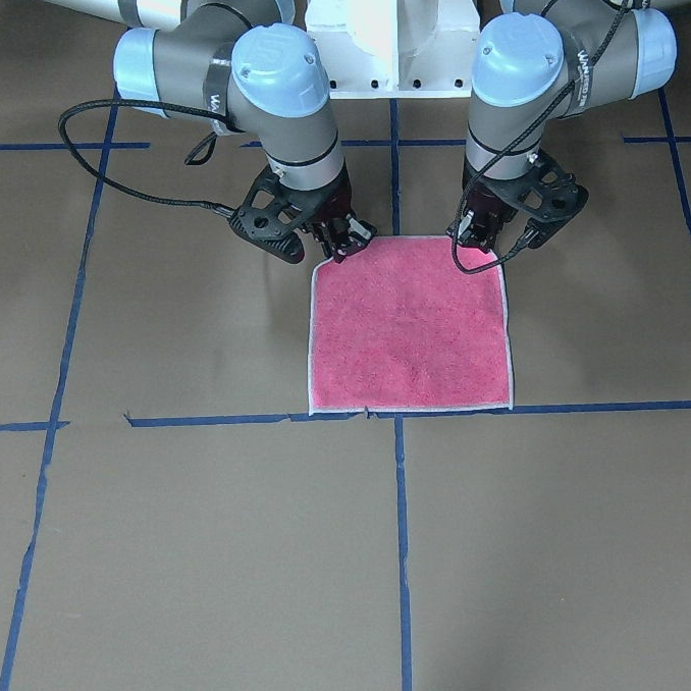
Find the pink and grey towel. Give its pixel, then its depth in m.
(395, 324), 0.884 m
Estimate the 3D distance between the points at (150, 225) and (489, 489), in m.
0.552
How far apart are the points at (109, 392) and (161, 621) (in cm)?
26.7
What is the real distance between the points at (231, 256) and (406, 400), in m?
0.300
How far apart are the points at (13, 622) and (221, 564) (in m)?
0.212
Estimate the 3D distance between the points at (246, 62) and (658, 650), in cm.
69.5
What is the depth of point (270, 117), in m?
0.622
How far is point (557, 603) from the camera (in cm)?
75.4
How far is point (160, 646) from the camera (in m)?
0.722
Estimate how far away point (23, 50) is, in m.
1.031
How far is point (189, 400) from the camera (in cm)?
82.6
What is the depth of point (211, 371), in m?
0.845
